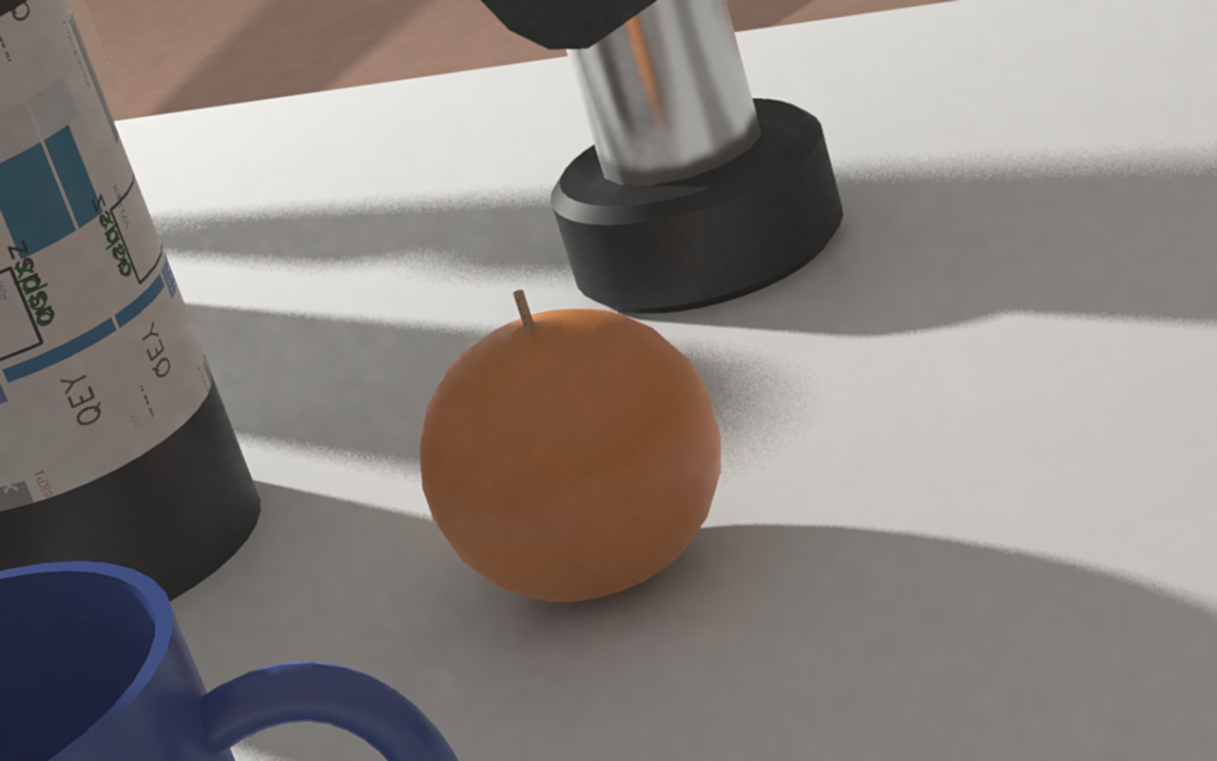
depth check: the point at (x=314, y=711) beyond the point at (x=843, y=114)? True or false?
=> false
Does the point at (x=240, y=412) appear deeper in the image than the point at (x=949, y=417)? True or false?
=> true
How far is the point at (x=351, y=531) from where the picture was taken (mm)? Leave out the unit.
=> 622
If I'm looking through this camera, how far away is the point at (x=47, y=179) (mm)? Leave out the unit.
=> 574
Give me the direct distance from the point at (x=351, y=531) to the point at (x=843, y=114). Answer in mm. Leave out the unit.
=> 264
